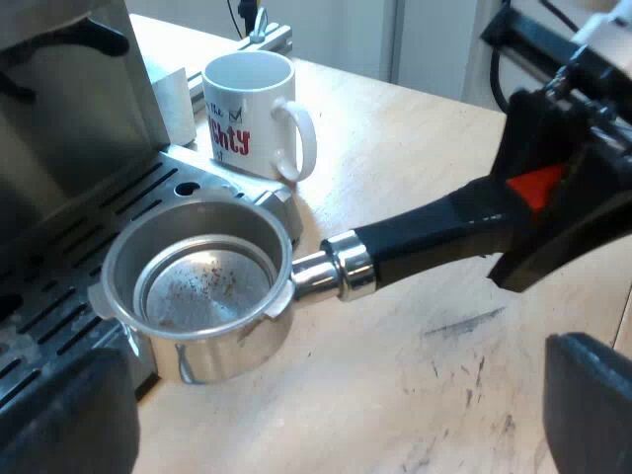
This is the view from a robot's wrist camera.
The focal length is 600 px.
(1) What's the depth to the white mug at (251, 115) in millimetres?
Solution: 510 mm
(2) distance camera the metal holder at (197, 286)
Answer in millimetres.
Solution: 259 mm
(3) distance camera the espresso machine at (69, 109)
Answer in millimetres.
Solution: 411 mm
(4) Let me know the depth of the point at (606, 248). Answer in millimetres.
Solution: 496 mm
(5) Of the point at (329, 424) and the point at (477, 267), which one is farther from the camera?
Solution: the point at (477, 267)
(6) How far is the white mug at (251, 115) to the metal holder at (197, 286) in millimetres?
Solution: 284 mm
